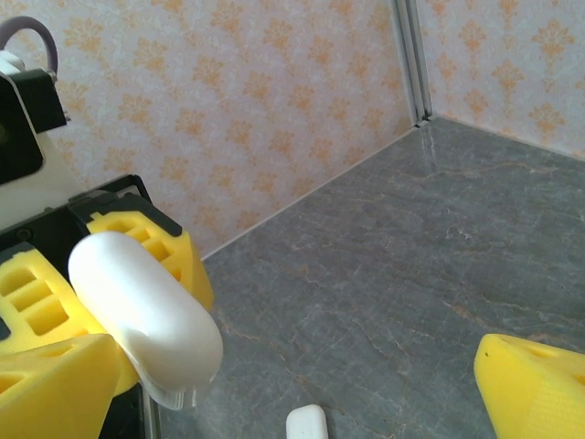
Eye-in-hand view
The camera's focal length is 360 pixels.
### In this image, is the surface at x=45, y=208 over 4 inches away from the camera? Return a boolean.
true

### closer to camera: the surface at x=99, y=42 or the surface at x=435, y=309?
surface at x=435, y=309

### Under 10 inches from the camera, the surface at x=39, y=167? Return a boolean.
true

### Tell me the distance between the camera and the surface at x=15, y=246. (in inches) Leave out the unit.
5

